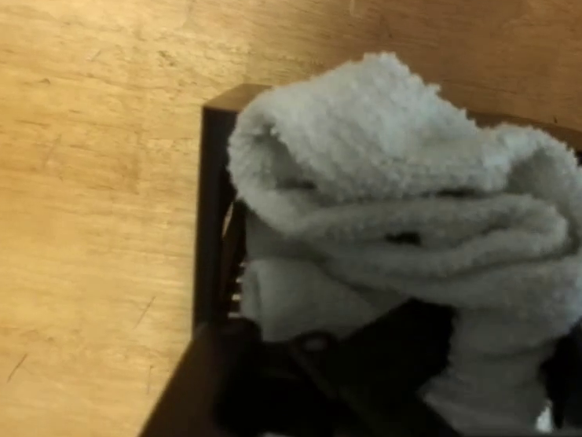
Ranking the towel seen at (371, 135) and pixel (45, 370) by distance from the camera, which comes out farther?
Pixel (45, 370), it's more distant.

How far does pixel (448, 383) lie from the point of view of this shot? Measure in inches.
Its depth is about 5.2 in.

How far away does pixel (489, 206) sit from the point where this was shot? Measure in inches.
I'd say 4.8 in.

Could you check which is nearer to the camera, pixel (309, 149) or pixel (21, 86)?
It looks like pixel (309, 149) is nearer.

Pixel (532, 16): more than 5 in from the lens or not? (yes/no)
yes

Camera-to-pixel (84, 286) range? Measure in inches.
About 11.4 in from the camera.

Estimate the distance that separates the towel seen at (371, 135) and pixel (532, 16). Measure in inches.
Around 7.0 in, point to point.

